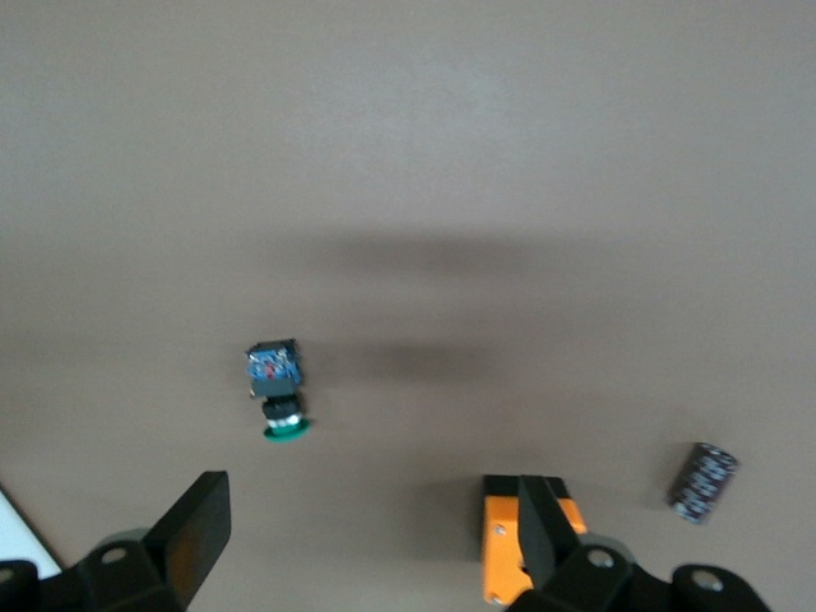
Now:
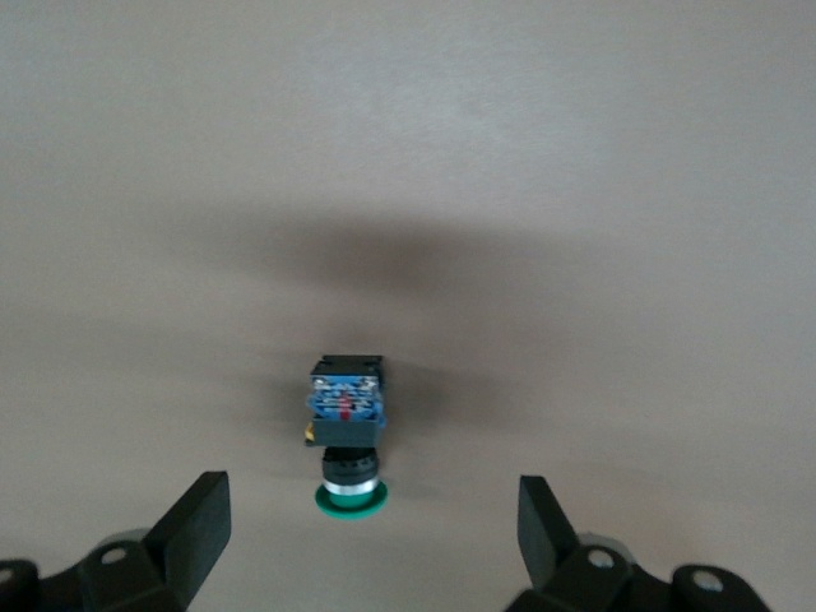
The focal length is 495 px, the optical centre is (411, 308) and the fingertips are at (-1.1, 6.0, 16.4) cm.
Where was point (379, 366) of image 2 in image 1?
[294, 345]
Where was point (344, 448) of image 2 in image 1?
[275, 396]
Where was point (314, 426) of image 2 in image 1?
[252, 385]
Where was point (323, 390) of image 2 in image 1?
[254, 362]
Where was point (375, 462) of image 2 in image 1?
[296, 404]
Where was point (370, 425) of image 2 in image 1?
[286, 380]
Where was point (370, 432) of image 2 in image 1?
[287, 385]
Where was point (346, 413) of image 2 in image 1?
[271, 375]
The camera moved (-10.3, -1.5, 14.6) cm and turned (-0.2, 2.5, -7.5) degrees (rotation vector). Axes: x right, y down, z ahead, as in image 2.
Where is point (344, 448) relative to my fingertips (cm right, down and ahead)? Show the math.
In image 1: (275, 396)
Lens distortion: small
With the camera's turn undone = (275, 396) rotated by (0.2, -2.5, 7.5) degrees = (241, 375)
Disparity in x = 241 - 344 = -103 px
Pixels from centre = 241 - 411 = -170 px
Depth = (focal length × move right - pixels from centre × move ahead) / disparity = (495 × (-10.3) - (-170) × 14.6) / (-103) = (-5098.5 - (-2482)) / (-103) = -2616.5 / (-103) = 25.4 cm
Right of the camera = (x - centre x) × depth / focal length = (344 - 411) × 25.4 / 495 = -3.4 cm
Down from the camera = (y - centre y) × depth / focal length = (448 - 308) × 25.4 / 495 = 7.2 cm
Offset = (right, down, depth) - fingertips = (-3.4, 7.2, 25.4) - (-1.1, 6.0, 16.4) = (-2.3, 1.2, 9.0) cm
Is that point where the fingertips would close? no
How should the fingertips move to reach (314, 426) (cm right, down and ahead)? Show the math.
In image 1: (252, 385)
Lens distortion: small
With the camera's turn undone = (252, 385) rotated by (0.2, -2.5, 7.5) degrees = (219, 361)
Disparity in x = 219 - 314 = -95 px
Pixels from centre = 219 - 411 = -192 px
Depth = (focal length × move right - pixels from centre × move ahead) / disparity = (495 × (-10.3) - (-192) × 14.6) / (-95) = (-5098.5 - (-2803.2)) / (-95) = -2295.3 / (-95) = 24.2 cm
Right of the camera = (x - centre x) × depth / focal length = (314 - 411) × 24.2 / 495 = -4.7 cm
Down from the camera = (y - centre y) × depth / focal length = (426 - 308) × 24.2 / 495 = 5.8 cm
Offset = (right, down, depth) - fingertips = (-4.7, 5.8, 24.2) - (-1.1, 6.0, 16.4) = (-3.6, -0.2, 7.8) cm
Is that point where the fingertips would close? no
